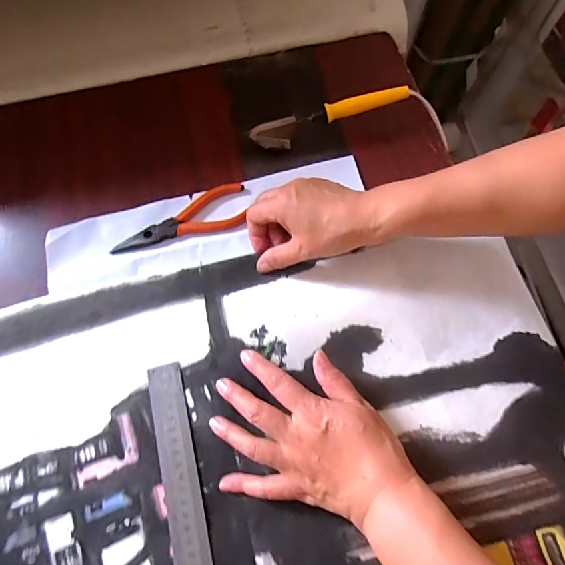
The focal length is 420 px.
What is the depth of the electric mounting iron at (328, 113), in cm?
46.4
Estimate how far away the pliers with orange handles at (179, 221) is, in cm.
44.0
